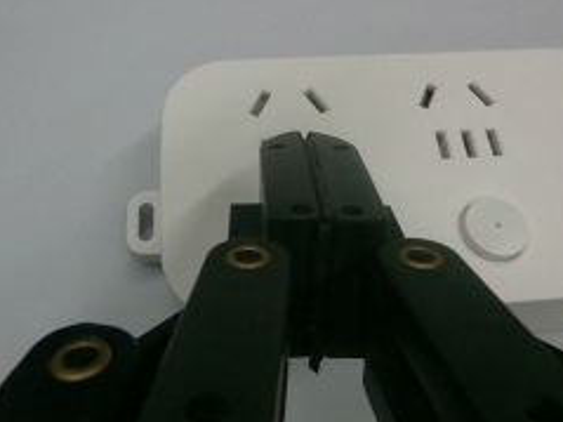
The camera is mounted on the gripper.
How far does the round button at (x=491, y=220) lie from the point of view of this shot? (in centimeters) Answer: approximately 11.4 cm
Hey, how wide's the round button at (x=491, y=220)? (in centimeters) Answer: approximately 1.5 cm
